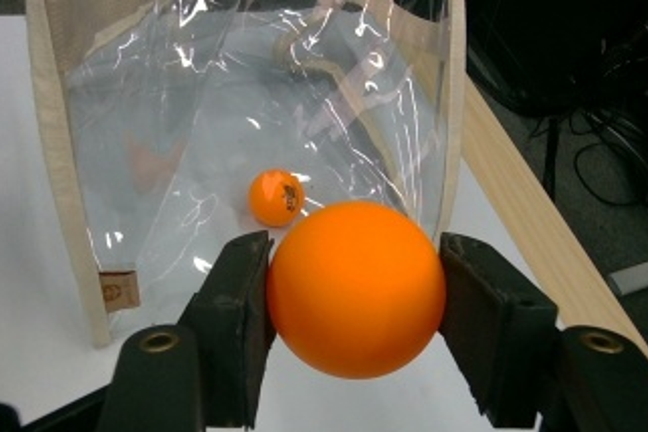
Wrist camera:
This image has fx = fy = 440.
Input: Ignore everything else; how wide is the small ball? Give it in cm. Tell me briefly.
Output: That'd be about 3.8 centimeters.
Input: Quick one: depth of the small ball? Give it in cm. Tell me briefly.
Output: The small ball sits about 30.2 centimeters away.
